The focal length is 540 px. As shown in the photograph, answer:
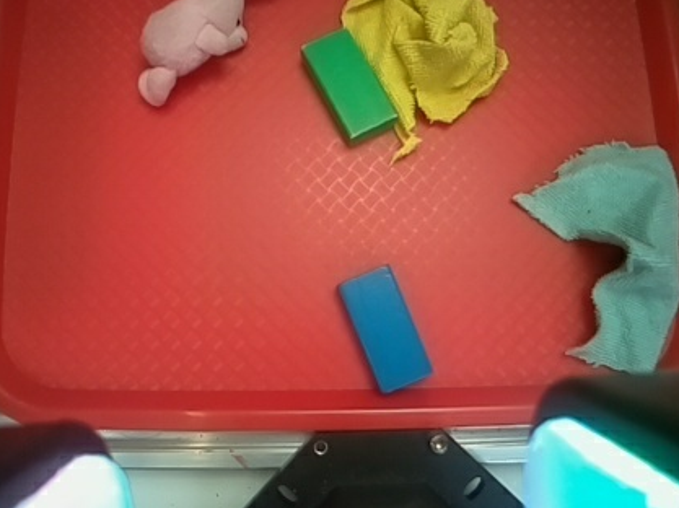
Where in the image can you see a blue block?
(385, 326)

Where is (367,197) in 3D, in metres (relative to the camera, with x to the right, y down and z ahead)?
(0.015, -0.031, 0.295)

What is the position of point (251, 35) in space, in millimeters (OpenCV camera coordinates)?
(-51, -126, 304)

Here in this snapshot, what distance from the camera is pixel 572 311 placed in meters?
0.292

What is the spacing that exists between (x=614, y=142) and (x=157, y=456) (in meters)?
0.303

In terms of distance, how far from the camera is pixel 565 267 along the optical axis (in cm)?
29.4

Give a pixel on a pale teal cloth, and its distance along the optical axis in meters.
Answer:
[655, 232], 0.274 meters

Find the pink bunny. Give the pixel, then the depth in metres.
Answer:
(199, 38), 0.273 metres

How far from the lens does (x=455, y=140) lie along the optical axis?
11.80 inches

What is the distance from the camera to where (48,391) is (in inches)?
10.92

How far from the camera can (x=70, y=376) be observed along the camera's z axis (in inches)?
11.04

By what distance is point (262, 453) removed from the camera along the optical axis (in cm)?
28.1

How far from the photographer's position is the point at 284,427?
0.880 feet

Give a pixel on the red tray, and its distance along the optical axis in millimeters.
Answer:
(166, 334), 284 millimeters

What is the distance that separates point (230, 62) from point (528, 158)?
17.7 cm

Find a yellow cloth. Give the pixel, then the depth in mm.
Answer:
(433,39), 261 mm

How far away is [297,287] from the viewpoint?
28.8 cm

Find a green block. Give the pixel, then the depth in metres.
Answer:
[347,87], 0.286 metres

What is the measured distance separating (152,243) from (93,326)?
54mm

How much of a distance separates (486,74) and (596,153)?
7.7cm
